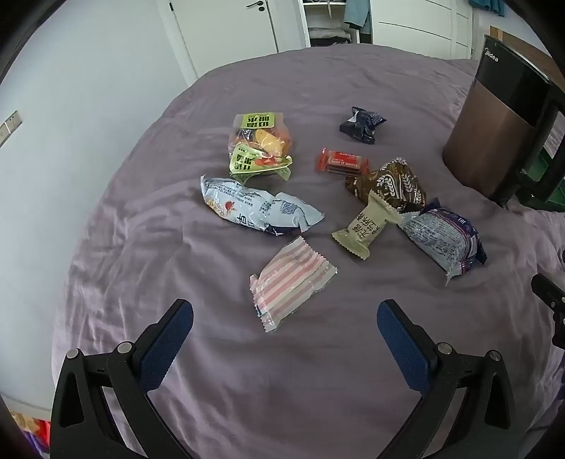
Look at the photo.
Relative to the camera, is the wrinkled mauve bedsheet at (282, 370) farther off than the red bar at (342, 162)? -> No.
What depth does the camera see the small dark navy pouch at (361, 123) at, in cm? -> 26.2 cm.
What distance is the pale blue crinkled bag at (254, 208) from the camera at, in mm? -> 205 mm.
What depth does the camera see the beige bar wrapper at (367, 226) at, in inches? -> 7.1 in.
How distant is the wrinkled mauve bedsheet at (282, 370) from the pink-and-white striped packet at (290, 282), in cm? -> 7.1 cm.
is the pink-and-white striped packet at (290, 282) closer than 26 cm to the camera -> Yes.
